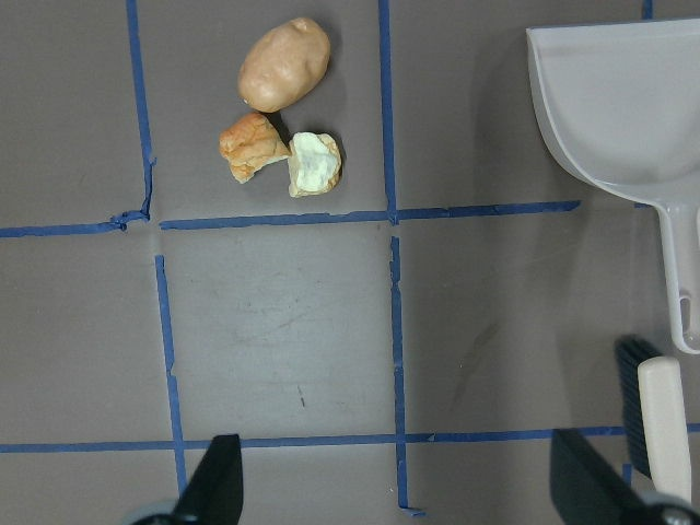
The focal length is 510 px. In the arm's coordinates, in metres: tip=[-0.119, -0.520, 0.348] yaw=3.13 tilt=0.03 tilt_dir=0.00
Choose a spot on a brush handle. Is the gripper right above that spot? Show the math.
Brush handle: at (660, 372)
Where the gripper would land: (377, 281)
Offset right in the picture ~ 0.257 m
Offset up in the picture ~ -0.081 m
Picture right, in the arm's axes = (cos(yaw), sin(yaw)) = (cos(3.13), sin(3.13)) = (-1.000, 0.012)
Picture up, in the arm's axes = (-sin(yaw), cos(yaw)) = (-0.012, -1.000)
Move = offset right * picture right + offset up * picture up = 0.257 * (-1.000, 0.012) + (-0.081) * (-0.012, -1.000) = (-0.256, 0.084) m
Target = tip + move = (-0.119, -0.520) + (-0.256, 0.084) = (-0.375, -0.436) m
Length of the move = sqrt((-0.256)**2 + 0.084**2) = 0.269 m
Lined up (within 0.02 m)? 0.269 >= 0.02, so no
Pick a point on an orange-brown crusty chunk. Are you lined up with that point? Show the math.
Orange-brown crusty chunk: at (252, 144)
Where the gripper would land: (377, 281)
Offset right in the picture ~ -0.111 m
Offset up in the picture ~ 0.132 m
Picture right, in the arm's axes = (cos(yaw), sin(yaw)) = (cos(3.13), sin(3.13)) = (-1.000, 0.012)
Picture up, in the arm's axes = (-sin(yaw), cos(yaw)) = (-0.012, -1.000)
Move = offset right * picture right + offset up * picture up = -0.111 * (-1.000, 0.012) + 0.132 * (-0.012, -1.000) = (0.109, -0.133) m
Target = tip + move = (-0.119, -0.520) + (0.109, -0.133) = (-0.010, -0.653) m
Length of the move = sqrt(0.109**2 + (-0.133)**2) = 0.172 m
Lined up (within 0.02 m)? 0.172 >= 0.02, so no
